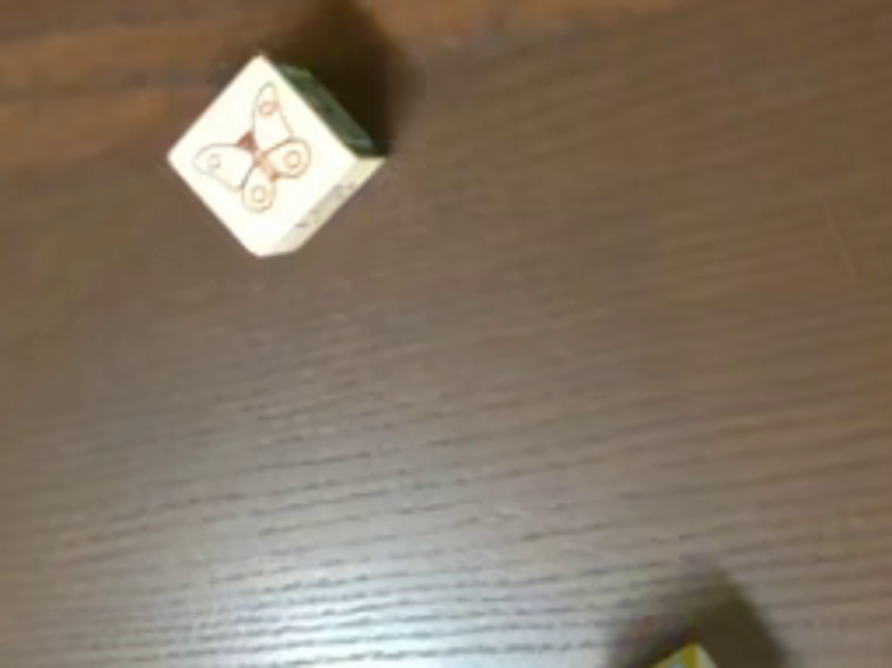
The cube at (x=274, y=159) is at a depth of 23.5cm.
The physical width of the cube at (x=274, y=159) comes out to 3.4cm.
